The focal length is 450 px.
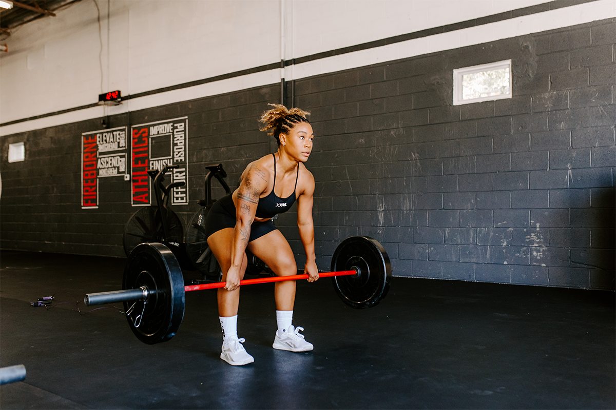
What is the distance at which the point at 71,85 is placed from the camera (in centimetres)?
792

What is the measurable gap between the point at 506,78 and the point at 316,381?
12.1 feet

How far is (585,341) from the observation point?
2.46 meters

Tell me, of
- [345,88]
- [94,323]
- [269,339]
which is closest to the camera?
[269,339]

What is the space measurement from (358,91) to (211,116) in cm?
224

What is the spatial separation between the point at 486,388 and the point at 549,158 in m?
3.00

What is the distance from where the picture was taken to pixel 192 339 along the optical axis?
8.66ft

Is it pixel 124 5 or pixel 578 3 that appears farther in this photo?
pixel 124 5

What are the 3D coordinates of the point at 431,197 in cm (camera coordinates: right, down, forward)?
(129, -8, 471)

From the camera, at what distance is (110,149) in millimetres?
7410

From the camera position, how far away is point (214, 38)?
246 inches

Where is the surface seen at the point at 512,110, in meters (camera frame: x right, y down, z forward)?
(1.96, -0.90, 4.31)

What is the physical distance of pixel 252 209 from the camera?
2133 millimetres

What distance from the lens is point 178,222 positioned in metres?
5.12

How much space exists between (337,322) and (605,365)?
1.48m

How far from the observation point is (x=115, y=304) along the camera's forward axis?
3717mm

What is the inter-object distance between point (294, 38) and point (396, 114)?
67.0 inches

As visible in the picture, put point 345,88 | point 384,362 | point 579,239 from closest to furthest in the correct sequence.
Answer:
point 384,362, point 579,239, point 345,88

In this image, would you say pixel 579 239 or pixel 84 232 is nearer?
pixel 579 239

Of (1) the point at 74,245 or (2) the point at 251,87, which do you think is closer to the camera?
(2) the point at 251,87

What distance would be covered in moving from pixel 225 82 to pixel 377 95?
7.37 feet

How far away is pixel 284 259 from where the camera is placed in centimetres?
229

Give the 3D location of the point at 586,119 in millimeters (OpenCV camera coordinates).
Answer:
(2460, -755, 3982)
